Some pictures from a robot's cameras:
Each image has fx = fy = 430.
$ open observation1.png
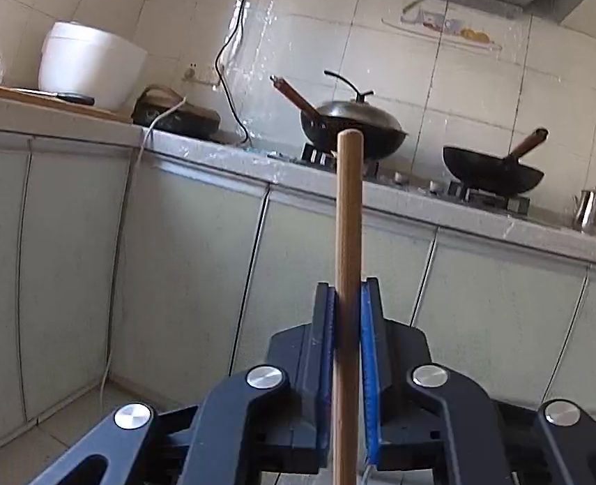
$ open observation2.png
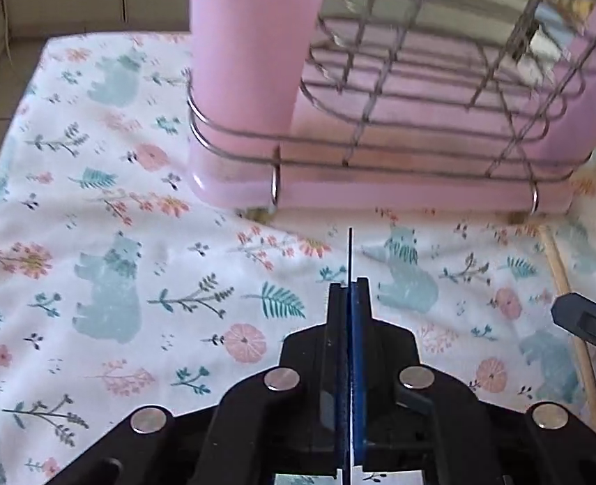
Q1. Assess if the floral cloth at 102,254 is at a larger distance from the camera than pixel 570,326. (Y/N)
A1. Y

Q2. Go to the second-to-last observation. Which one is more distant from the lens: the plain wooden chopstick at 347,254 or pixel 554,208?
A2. The farther one is pixel 554,208.

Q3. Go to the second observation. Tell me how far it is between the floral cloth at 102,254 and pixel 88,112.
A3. Roughly 10.6 centimetres in a straight line.

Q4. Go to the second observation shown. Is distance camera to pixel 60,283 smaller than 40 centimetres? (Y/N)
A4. Y

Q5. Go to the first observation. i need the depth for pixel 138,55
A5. That's 109.7 centimetres.

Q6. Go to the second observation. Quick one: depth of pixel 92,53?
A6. 28.9 centimetres, roughly.

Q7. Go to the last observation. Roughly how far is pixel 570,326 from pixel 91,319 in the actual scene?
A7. Close to 25.2 centimetres.

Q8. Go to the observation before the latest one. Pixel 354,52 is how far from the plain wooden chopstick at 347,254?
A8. ~146.1 centimetres

